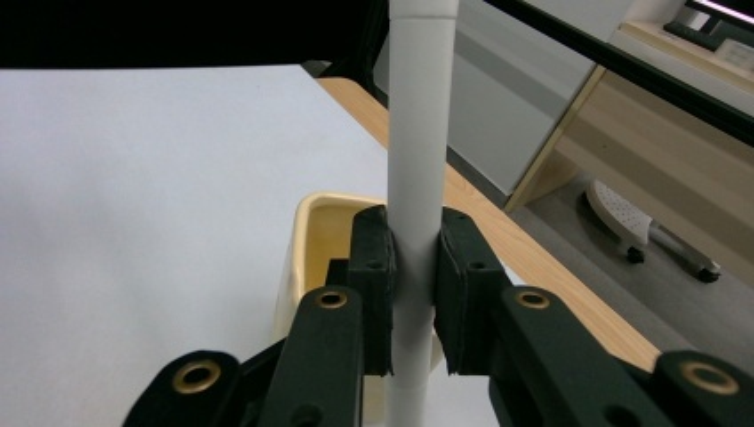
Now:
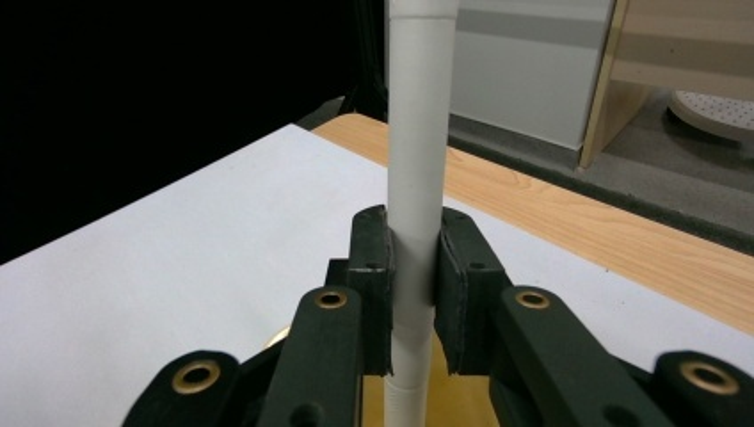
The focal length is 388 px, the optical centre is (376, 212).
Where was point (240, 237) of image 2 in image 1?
[237, 139]
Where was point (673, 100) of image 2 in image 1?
[590, 187]
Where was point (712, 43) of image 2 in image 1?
[631, 153]
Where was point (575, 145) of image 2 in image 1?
[507, 190]
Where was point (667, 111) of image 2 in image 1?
[583, 194]
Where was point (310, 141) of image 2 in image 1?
[312, 87]
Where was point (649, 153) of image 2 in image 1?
[558, 221]
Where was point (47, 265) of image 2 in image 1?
[40, 90]
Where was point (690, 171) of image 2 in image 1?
[580, 247]
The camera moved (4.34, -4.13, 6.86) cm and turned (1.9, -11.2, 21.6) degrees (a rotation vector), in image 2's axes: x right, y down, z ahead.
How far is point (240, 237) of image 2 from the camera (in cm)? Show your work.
In image 1: (237, 139)
Lens distortion: small
Corrected for the turn = (237, 139) rotated by (-1.9, 11.2, -21.6) degrees = (303, 195)
Parallax in x = 303 - 240 = 63 px
Pixels from centre = 303 - 376 = -73 px
Depth = (focal length * move right - pixels from centre * move ahead) / parallax = (388 * 4.34 - (-73) * 6.86) / 63 = (1683.92 - (-500.78)) / 63 = 2184.7 / 63 = 34.7 cm
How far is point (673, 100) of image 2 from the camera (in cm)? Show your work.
In image 1: (590, 187)
Lens distortion: small
Corrected for the turn = (590, 187) rotated by (-1.9, 11.2, -21.6) degrees = (672, 95)
Parallax in y = 95 - 100 = -5 px, too small to triangulate
Depth by eye: about 142.2 cm
